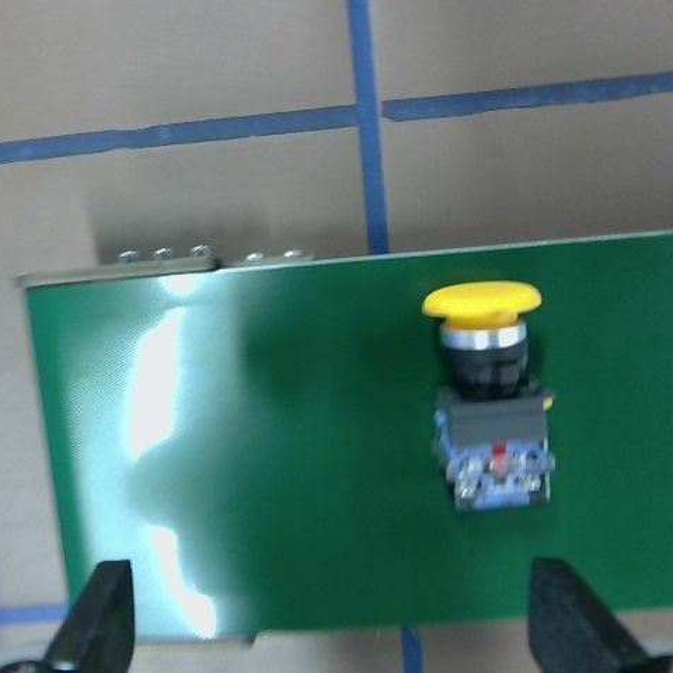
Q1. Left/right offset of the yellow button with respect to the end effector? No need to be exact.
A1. 64 mm to the right.

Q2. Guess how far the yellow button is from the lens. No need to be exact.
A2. 242 mm.

